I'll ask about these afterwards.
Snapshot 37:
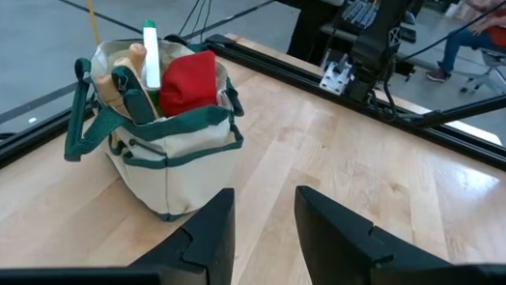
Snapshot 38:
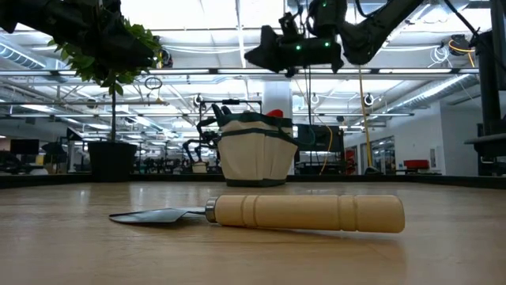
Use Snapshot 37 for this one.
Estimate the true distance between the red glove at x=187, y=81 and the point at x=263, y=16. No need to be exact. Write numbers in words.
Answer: four hundred twelve centimetres
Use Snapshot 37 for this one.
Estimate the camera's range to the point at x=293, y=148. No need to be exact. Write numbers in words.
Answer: fifty-three centimetres
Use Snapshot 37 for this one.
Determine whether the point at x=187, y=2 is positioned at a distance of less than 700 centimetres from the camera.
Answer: yep
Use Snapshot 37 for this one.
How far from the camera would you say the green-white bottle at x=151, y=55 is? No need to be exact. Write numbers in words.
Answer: thirty-two centimetres
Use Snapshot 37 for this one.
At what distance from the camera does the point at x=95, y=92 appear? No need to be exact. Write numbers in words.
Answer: twenty-six centimetres
